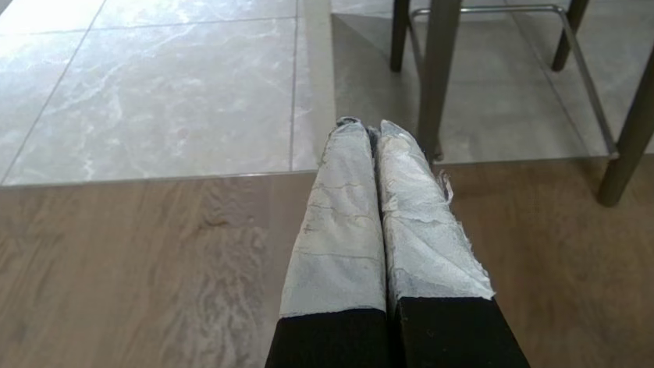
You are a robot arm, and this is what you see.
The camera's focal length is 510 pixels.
[INFO] the point at 135,23 z-depth: 1.45 metres.
[INFO] far object the point at 30,333 vs the point at 74,86: The point at 74,86.
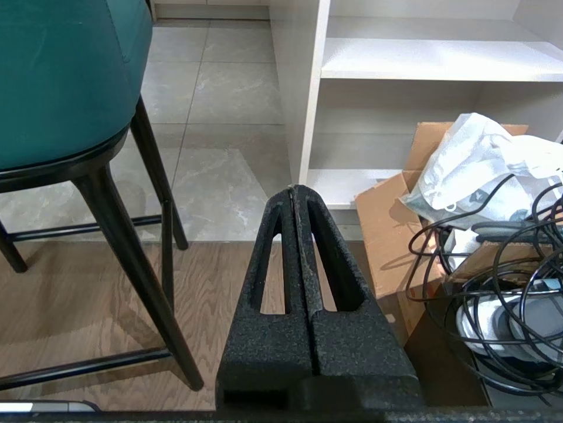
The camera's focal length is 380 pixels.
[INFO] the point at 37,337 z-depth: 0.77 metres.
[INFO] far object the point at 0,197 vs the point at 178,77: The point at 178,77.
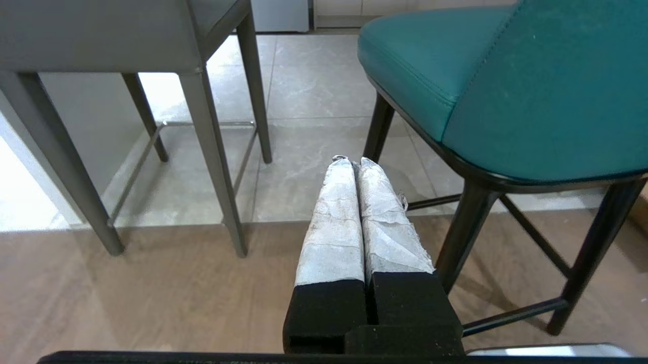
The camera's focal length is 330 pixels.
[INFO] the point at 273,112 z-depth: 1.48 metres.
[INFO] far object the point at 69,106 vs the point at 18,172: The point at 18,172.
